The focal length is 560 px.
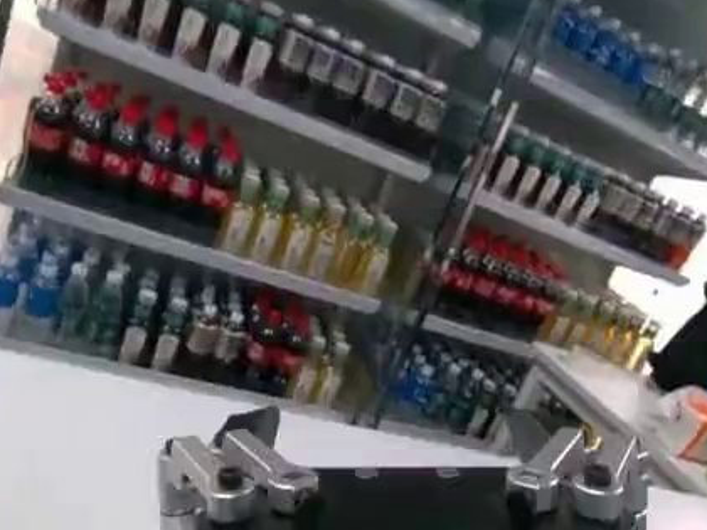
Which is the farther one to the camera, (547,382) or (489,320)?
(489,320)

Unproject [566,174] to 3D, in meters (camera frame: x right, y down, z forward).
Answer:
(0.590, -0.251, 1.533)

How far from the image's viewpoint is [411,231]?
140.5cm

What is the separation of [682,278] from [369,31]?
3.931 ft

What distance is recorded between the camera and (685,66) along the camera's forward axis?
1564 mm

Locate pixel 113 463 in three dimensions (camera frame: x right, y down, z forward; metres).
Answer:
(-0.191, 0.158, 0.440)

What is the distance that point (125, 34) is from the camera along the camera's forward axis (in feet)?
3.799

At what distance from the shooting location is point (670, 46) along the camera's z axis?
1703 millimetres

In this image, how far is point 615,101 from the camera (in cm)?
154.0

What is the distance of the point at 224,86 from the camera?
47.07 inches

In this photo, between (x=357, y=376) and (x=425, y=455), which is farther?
(x=357, y=376)

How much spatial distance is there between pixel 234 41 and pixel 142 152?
12.17 inches

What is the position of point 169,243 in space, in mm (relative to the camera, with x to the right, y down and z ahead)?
(-408, -48, 1239)

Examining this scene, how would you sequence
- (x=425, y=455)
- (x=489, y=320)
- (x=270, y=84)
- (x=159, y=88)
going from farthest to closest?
(x=489, y=320), (x=159, y=88), (x=270, y=84), (x=425, y=455)

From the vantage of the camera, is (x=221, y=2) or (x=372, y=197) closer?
(x=221, y=2)

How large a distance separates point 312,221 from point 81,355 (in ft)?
2.010

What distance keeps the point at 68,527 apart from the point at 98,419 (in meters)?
0.125

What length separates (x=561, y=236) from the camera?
153.8 cm

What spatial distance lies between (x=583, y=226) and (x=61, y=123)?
136.4cm

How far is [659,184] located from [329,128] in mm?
1529

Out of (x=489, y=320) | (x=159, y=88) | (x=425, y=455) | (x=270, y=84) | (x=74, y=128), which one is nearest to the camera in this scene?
(x=425, y=455)

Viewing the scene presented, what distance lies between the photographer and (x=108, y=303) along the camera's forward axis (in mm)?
1247

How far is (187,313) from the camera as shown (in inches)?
52.86
